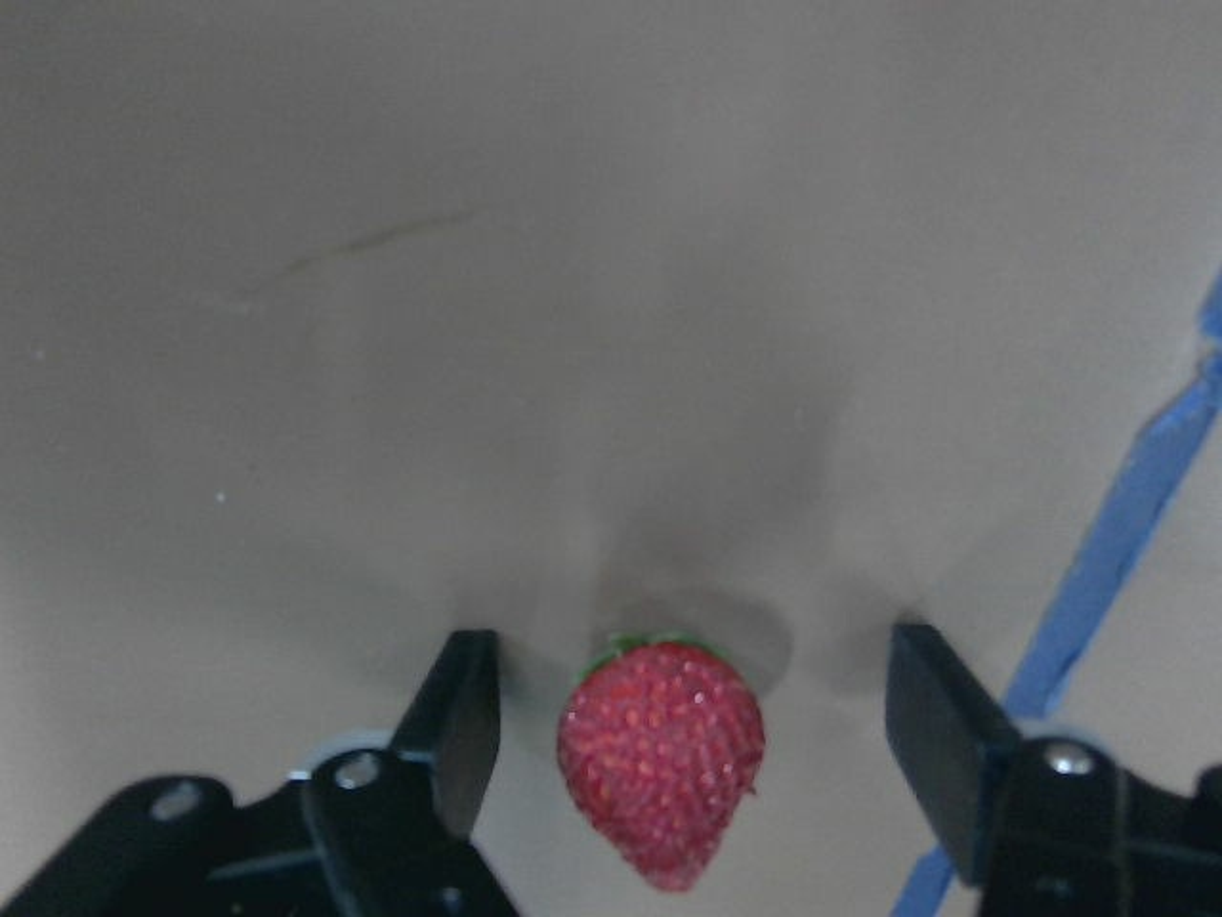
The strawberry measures 2.8 cm across.
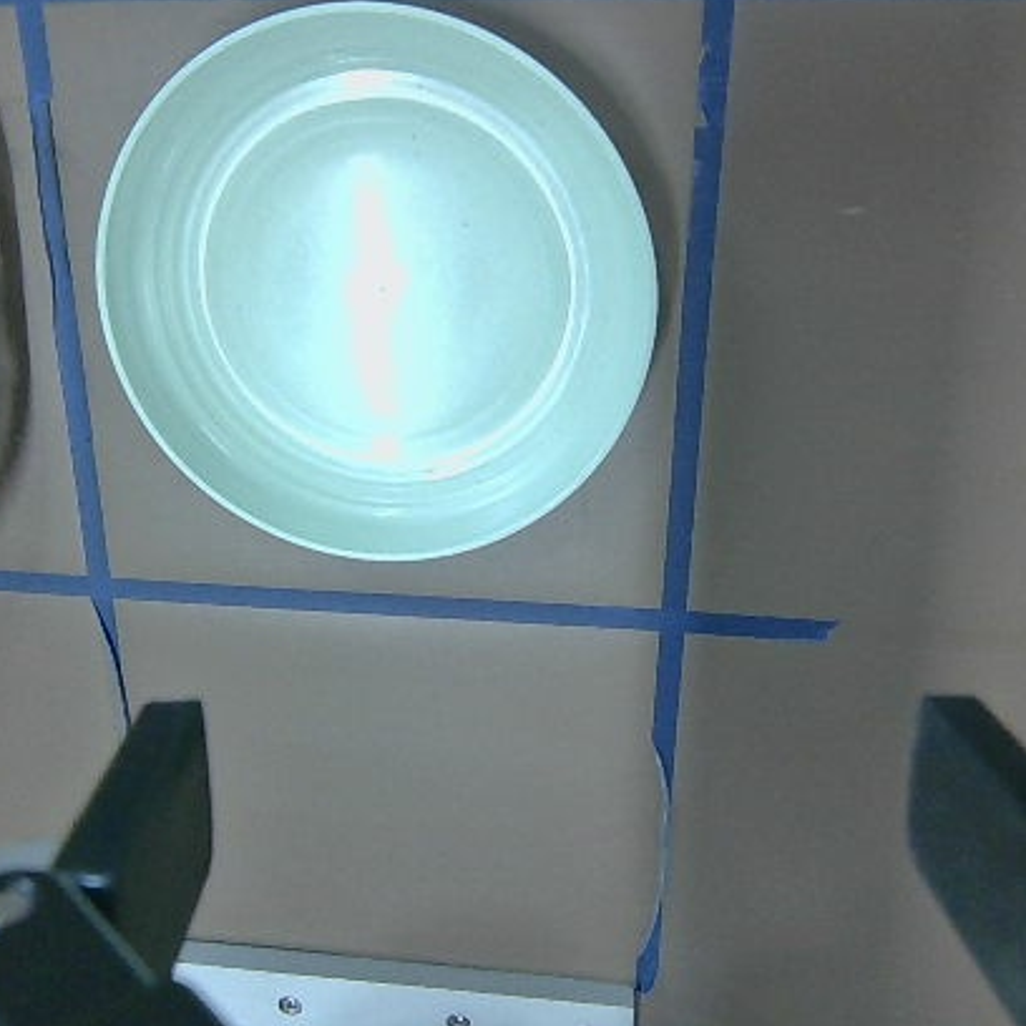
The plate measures 19.6 cm across.
